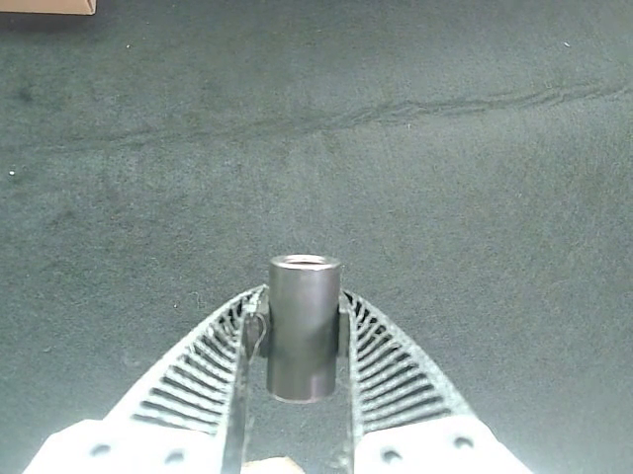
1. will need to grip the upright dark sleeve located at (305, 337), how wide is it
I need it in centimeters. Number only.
1.9
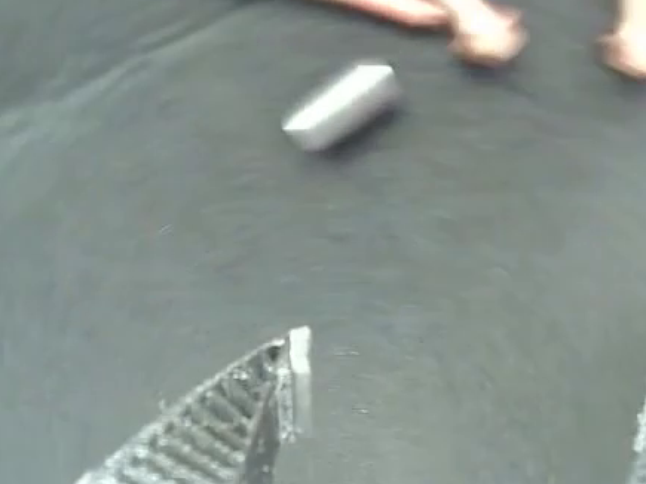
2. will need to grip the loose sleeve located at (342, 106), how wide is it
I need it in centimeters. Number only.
1.8
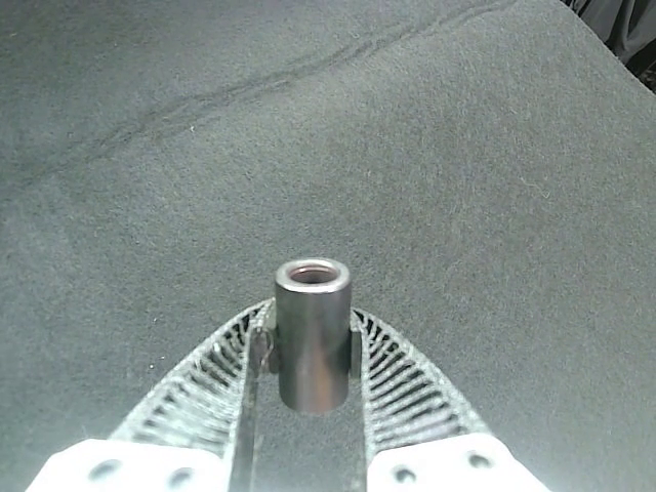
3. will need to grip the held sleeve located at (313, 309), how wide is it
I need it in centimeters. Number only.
1.9
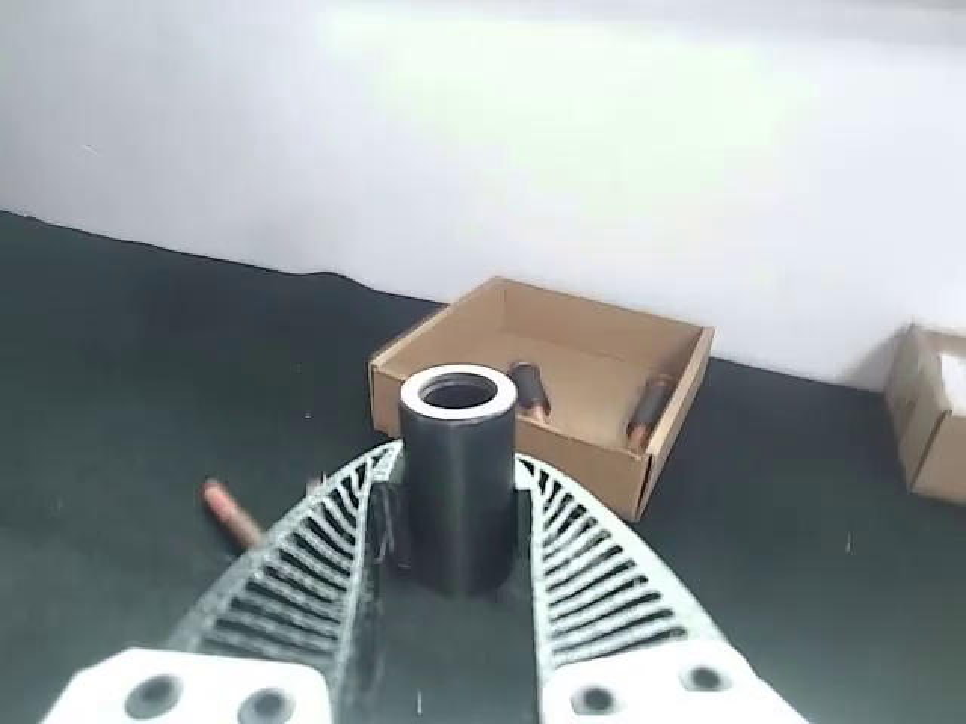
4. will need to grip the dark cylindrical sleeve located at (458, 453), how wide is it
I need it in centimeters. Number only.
2.0
